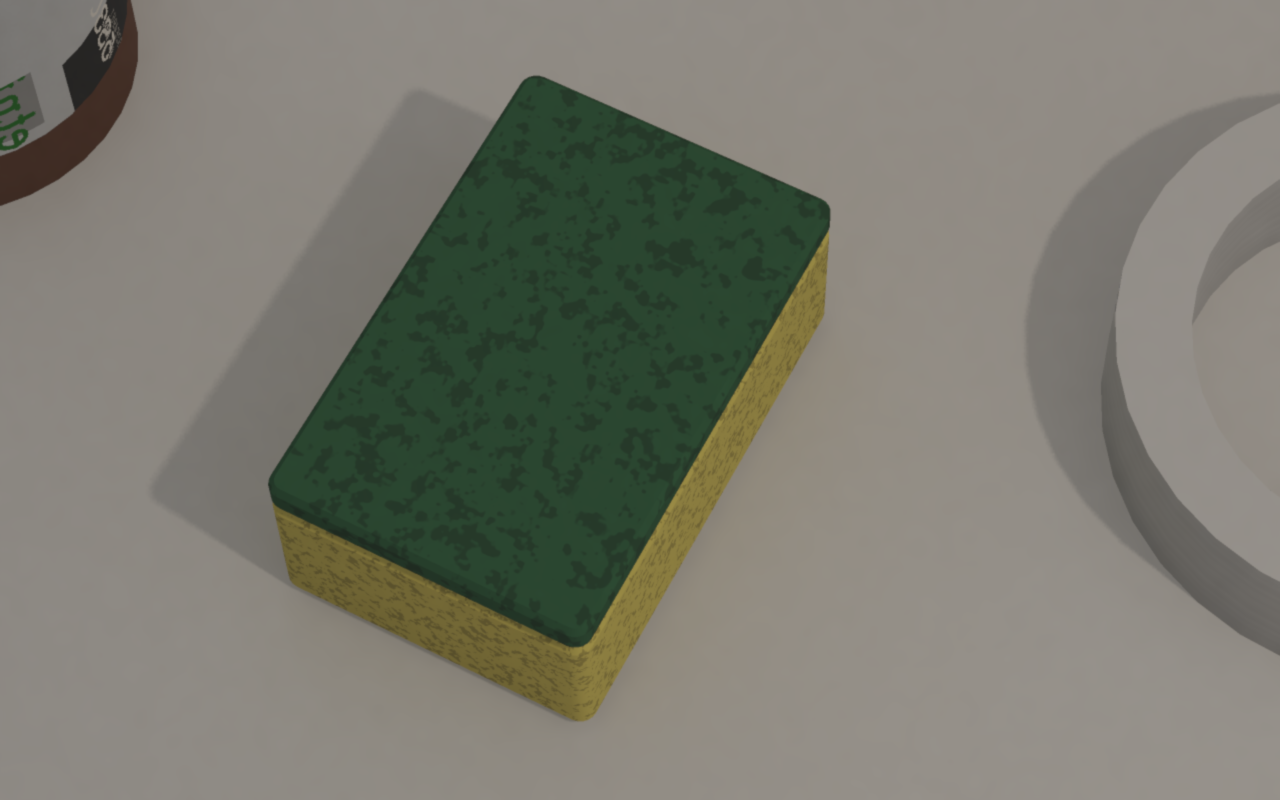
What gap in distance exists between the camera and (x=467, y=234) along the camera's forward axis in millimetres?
595

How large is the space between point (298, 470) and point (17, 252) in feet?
0.292

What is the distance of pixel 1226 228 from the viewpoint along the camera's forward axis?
608 millimetres

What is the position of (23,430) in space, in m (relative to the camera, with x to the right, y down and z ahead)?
(-0.103, 0.005, 0.620)

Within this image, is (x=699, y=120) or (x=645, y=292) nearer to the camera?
(x=645, y=292)

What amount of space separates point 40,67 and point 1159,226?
7.37 inches

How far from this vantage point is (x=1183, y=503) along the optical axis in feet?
1.916

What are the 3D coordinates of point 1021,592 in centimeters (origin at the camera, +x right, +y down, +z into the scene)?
(6.2, 3.1, 60.4)

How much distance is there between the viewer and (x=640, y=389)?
1.907 feet

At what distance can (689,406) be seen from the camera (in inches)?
22.83

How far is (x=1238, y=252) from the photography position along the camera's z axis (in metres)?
0.626

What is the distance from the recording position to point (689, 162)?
60.1 centimetres

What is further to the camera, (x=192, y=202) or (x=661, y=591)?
(x=192, y=202)

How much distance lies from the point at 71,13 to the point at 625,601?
0.137 m

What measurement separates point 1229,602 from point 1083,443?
0.130 ft

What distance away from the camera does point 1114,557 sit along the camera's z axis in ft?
1.989

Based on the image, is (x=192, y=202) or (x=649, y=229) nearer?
(x=649, y=229)

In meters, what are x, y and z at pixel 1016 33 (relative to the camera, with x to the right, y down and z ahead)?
(0.067, -0.065, 0.655)

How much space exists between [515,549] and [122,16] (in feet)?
0.436

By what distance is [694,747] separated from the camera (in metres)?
0.592
